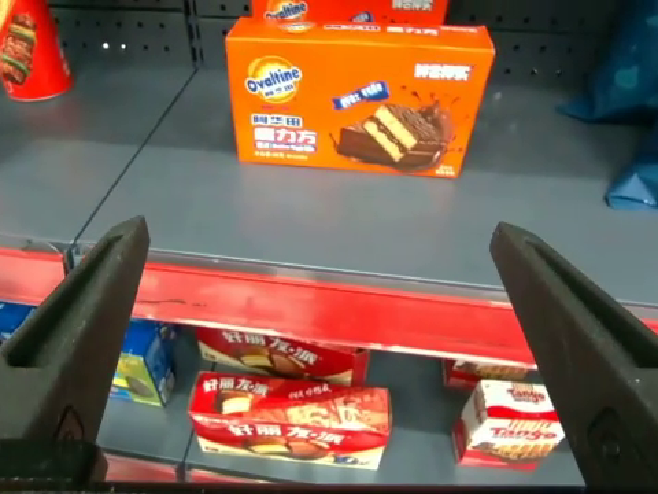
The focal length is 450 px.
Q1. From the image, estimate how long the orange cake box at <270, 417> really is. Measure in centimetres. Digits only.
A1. 22.9

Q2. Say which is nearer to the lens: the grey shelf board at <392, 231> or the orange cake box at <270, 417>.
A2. grey shelf board

